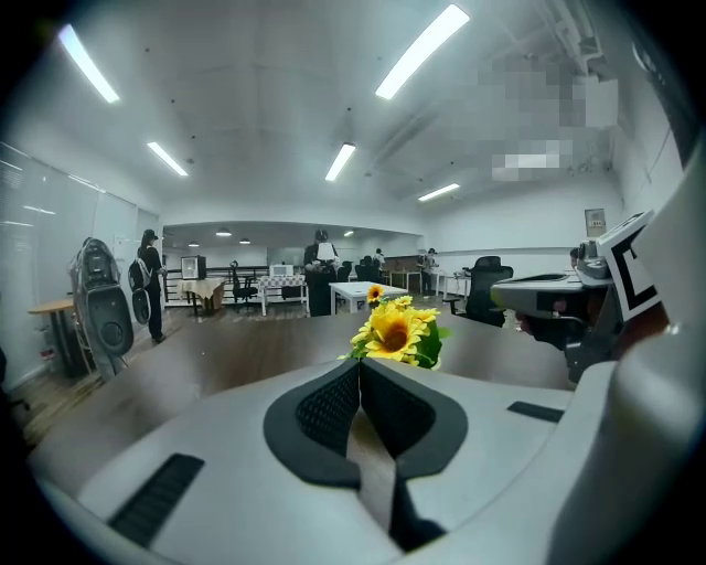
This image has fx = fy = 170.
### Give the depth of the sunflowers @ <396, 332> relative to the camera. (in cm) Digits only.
23.2

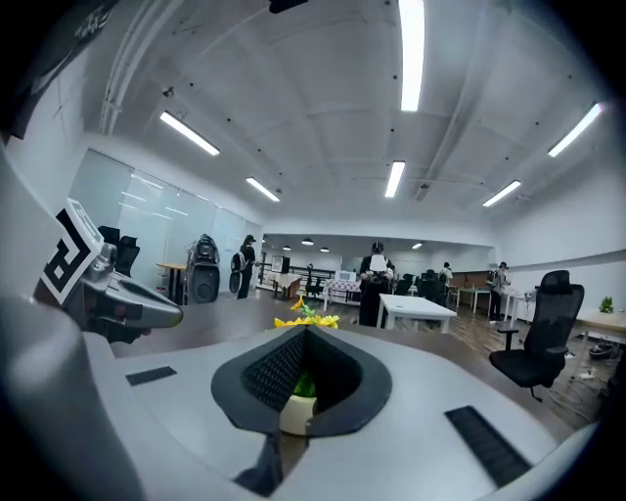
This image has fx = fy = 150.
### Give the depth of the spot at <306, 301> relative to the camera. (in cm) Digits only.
388.1

